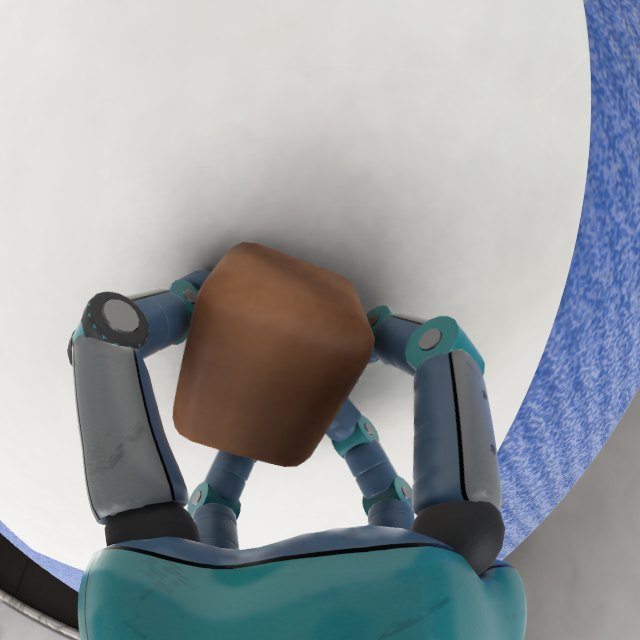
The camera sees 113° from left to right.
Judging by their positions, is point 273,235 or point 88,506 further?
point 88,506

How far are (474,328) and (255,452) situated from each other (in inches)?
3.83

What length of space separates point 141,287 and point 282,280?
6.6cm

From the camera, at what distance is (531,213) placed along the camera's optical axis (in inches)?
4.02

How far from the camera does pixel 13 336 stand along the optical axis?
113 mm

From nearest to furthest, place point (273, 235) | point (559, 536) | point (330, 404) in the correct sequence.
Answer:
point (330, 404) < point (273, 235) < point (559, 536)

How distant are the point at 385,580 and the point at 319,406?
55 mm

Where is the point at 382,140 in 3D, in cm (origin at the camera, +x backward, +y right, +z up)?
(-9.0, 2.0, 5.7)

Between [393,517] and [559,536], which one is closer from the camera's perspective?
[393,517]

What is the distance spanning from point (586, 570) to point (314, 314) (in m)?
2.06

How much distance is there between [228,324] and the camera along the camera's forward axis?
6.7 centimetres

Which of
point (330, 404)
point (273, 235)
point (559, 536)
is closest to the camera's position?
point (330, 404)

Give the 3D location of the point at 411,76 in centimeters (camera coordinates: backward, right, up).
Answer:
(-8.0, 2.9, 7.8)

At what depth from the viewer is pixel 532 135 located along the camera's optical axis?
8.8cm

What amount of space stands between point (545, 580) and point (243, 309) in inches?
92.97

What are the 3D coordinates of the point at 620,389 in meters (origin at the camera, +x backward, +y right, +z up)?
(-0.180, 0.247, -0.057)

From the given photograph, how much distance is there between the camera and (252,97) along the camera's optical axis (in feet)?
0.27

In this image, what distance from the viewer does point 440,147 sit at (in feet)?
0.30

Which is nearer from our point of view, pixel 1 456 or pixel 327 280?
pixel 327 280

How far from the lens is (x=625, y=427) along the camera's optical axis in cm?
93.0

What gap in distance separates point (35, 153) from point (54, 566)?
2.570 feet

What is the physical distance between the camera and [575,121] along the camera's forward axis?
0.274 ft

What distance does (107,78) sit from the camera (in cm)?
7.1
